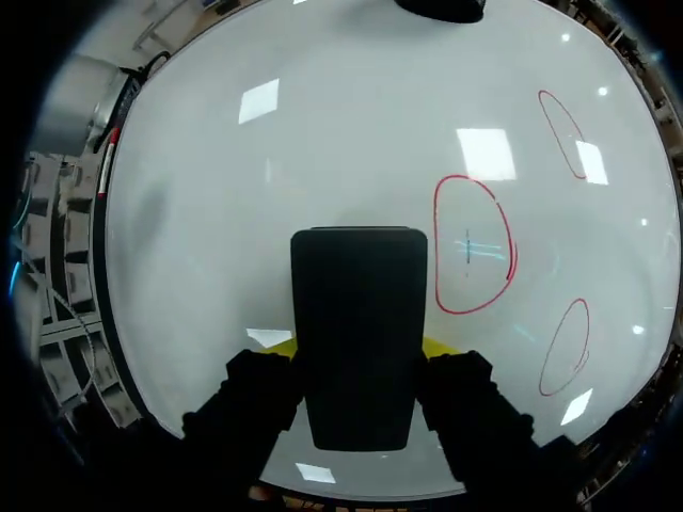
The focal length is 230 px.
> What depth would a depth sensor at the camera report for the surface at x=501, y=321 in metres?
0.099
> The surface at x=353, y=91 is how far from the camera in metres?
0.107
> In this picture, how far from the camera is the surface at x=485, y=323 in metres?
0.101
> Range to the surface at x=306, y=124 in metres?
0.112
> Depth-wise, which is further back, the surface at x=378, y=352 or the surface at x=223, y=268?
surface at x=223, y=268
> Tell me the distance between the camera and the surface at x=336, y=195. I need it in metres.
0.111
